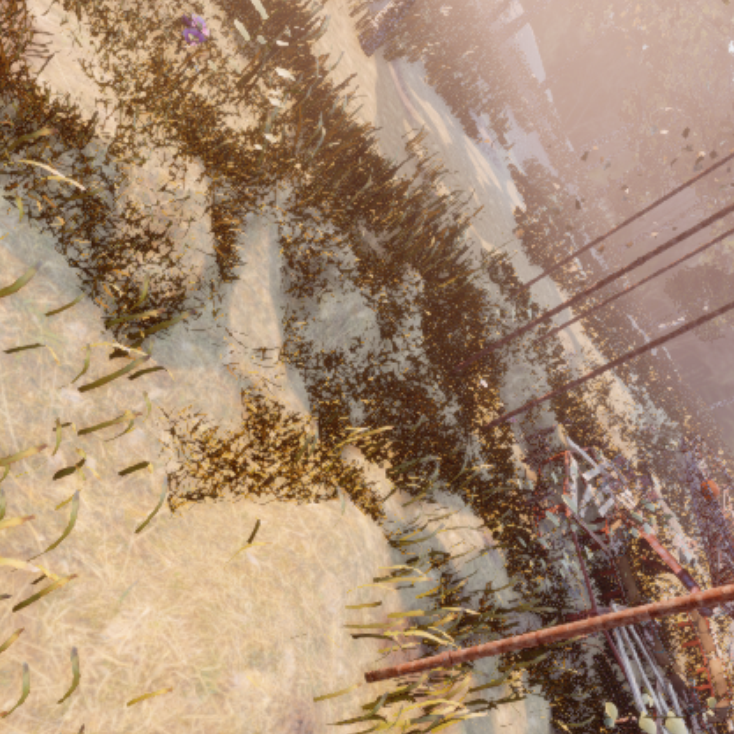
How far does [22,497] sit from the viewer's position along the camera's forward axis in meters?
5.75

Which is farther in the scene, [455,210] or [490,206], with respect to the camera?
[490,206]

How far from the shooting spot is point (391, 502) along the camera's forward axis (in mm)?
11758

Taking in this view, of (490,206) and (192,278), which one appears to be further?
(490,206)

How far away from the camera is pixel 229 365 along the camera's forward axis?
953cm

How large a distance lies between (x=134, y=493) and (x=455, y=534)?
8.12 m

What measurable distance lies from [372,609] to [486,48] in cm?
5693

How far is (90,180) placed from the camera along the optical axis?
755cm

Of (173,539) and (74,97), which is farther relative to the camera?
(74,97)

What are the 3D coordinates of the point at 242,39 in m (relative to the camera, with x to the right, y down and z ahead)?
(-2.97, -7.49, 13.84)

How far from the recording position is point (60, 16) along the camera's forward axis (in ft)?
28.6

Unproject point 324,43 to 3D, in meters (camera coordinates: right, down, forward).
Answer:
(-1.44, -10.08, 19.07)

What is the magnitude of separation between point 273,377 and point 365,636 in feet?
15.9

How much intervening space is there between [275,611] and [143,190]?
6.43 metres

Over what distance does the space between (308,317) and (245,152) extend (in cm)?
341

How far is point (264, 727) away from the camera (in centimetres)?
588

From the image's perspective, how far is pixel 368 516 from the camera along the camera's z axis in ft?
33.2

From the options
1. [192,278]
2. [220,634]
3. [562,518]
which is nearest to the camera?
[220,634]

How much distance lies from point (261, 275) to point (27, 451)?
21.5 ft

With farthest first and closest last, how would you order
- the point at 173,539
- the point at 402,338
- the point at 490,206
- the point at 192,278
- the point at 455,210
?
the point at 490,206 → the point at 455,210 → the point at 402,338 → the point at 192,278 → the point at 173,539

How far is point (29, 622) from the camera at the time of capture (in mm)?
5098

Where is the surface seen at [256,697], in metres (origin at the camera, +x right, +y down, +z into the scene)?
(-1.28, 3.84, 6.03)

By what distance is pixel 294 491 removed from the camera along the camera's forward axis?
30.0 feet
